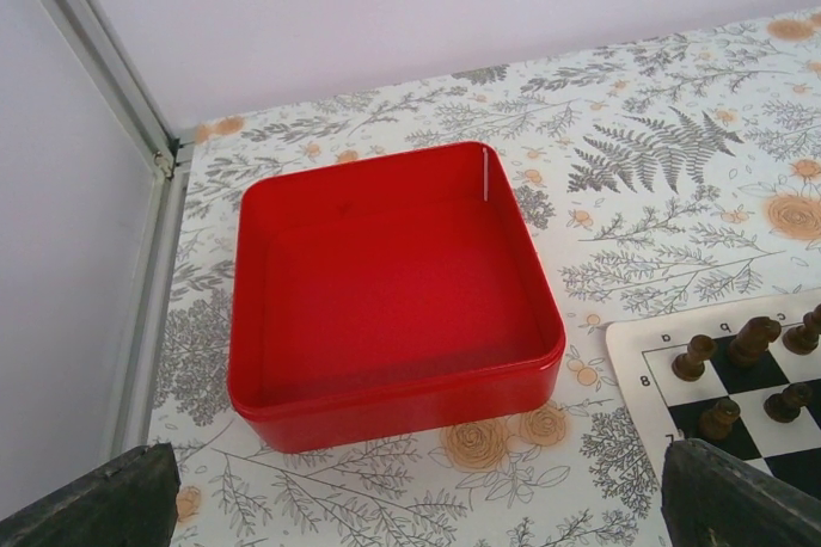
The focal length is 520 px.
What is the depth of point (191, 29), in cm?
47.1
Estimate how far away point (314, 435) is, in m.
0.290
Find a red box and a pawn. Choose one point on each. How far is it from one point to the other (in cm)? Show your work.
Red box: at (399, 325), depth: about 34.9 cm
Pawn: at (783, 405), depth: about 28.4 cm
Offset in the image plane: about 21.7 cm
Depth offset = 34.9 - 28.4 = 6.5 cm
Straight-line distance = sqrt(offset in the image plane^2 + depth offset^2) = sqrt(21.7^2 + 6.5^2) = 22.7 cm
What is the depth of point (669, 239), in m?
0.373
